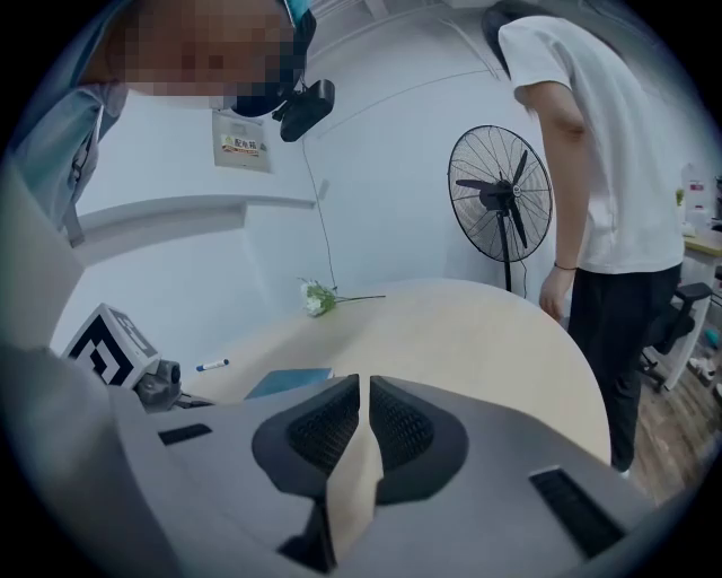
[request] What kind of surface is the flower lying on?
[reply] A light wood-coloured tabletop.
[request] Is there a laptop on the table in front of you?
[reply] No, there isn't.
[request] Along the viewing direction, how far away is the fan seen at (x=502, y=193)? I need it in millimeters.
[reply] About 658 millimetres.
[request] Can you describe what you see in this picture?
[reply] Past my gripper's two dark fingers is a pale table with a white flower, a marker, a blue flat object and a black-and-white patterned cube, with a black standing fan and two people around it in a white-walled room.
